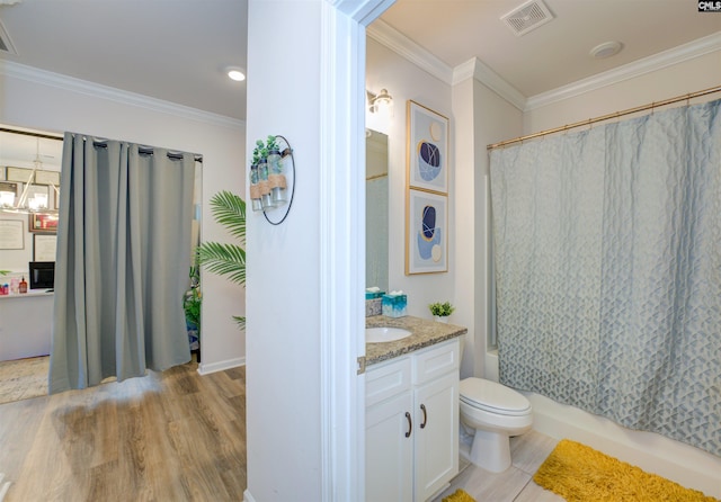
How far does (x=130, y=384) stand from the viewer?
2.79 m

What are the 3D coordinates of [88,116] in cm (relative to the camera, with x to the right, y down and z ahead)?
(-219, -108, 246)

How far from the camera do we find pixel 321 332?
965 millimetres

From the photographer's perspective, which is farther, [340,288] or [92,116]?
[92,116]

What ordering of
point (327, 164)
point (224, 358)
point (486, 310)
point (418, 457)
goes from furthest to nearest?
point (224, 358)
point (486, 310)
point (418, 457)
point (327, 164)

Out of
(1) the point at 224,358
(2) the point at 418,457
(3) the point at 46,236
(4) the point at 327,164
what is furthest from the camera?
(3) the point at 46,236

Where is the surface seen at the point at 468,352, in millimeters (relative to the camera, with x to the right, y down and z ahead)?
(804, 762, 2287)

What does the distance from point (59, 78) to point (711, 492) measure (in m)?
4.86

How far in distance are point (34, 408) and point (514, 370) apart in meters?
3.68

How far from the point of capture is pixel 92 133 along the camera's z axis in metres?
2.47

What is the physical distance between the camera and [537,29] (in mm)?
1920

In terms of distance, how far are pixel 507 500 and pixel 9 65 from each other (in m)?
4.12

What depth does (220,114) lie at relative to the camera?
307cm

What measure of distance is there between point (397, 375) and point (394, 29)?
2.01 m

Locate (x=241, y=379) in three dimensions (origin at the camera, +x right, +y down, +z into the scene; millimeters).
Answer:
(-1125, 1221, 2896)

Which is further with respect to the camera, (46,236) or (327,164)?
(46,236)

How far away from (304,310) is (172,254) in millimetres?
2499

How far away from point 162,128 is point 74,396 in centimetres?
243

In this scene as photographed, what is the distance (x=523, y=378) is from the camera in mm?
2221

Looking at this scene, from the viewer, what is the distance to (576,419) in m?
2.02

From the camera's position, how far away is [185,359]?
2.98 meters

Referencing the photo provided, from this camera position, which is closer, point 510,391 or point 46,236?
point 510,391

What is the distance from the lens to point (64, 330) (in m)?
2.41
